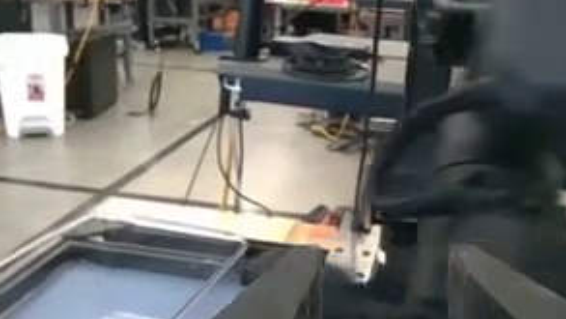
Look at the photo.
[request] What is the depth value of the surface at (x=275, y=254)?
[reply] approx. 0.687 meters
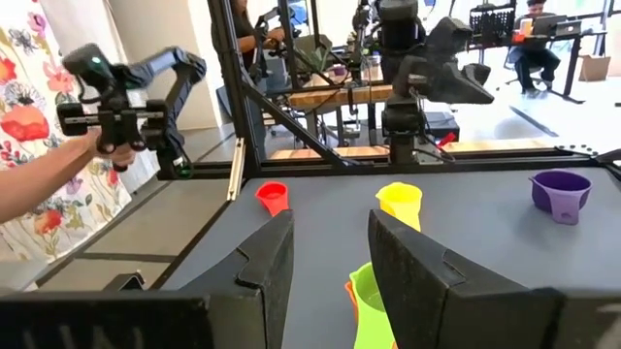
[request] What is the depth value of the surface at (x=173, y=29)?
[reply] approx. 3.834 meters
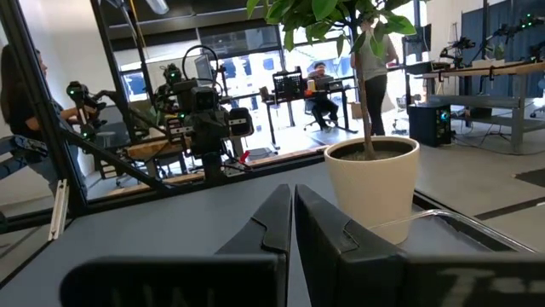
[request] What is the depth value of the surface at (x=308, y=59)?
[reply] approx. 5.048 meters
